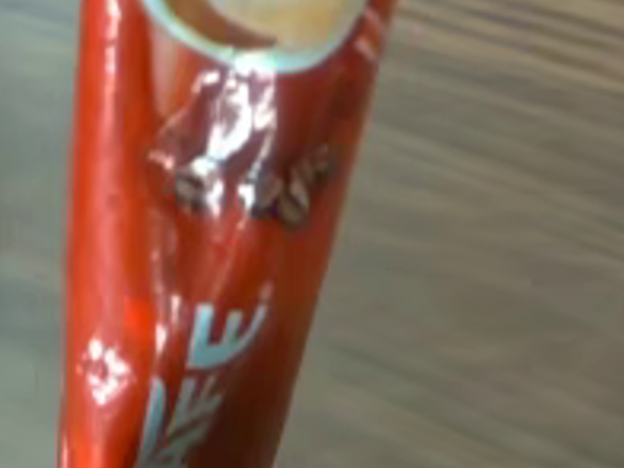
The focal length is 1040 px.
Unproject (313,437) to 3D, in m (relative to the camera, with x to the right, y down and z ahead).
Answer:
(0.000, 0.037, 0.188)

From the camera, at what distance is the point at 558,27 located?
6.66 inches

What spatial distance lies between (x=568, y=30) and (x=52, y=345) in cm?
10.9

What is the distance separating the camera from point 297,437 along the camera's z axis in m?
0.188

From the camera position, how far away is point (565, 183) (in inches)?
6.75

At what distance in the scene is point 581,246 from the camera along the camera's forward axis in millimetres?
172

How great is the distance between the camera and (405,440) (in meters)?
0.183

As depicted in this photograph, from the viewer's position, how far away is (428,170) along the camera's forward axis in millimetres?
177

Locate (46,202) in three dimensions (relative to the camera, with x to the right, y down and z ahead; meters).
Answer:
(-0.052, -0.006, 0.196)

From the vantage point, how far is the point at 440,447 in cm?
18.1

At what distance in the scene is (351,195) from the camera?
7.10 inches

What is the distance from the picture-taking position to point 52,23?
19.2 centimetres

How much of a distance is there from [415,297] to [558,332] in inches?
0.90

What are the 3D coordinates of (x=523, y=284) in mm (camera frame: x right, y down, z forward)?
(33, 8, 175)
